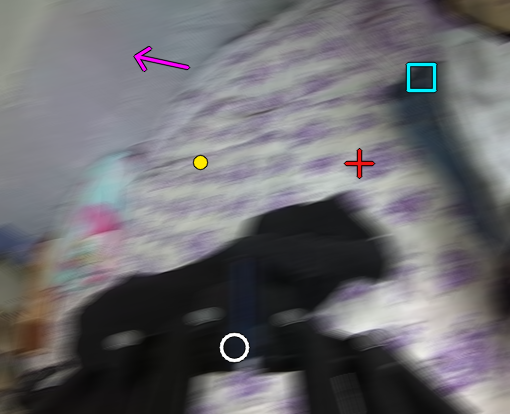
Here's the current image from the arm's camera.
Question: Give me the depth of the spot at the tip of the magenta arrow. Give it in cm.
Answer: approx. 55.9 centimeters

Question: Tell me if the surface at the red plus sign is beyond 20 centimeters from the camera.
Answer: yes

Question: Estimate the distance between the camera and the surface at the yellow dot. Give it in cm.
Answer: approx. 59.1 centimeters

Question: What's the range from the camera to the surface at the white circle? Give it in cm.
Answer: approx. 6.9 centimeters

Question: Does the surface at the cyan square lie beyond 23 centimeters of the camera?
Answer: yes

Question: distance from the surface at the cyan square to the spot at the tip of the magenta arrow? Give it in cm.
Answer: approx. 65.9 centimeters

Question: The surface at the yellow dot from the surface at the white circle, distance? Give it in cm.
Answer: approx. 55.4 centimeters

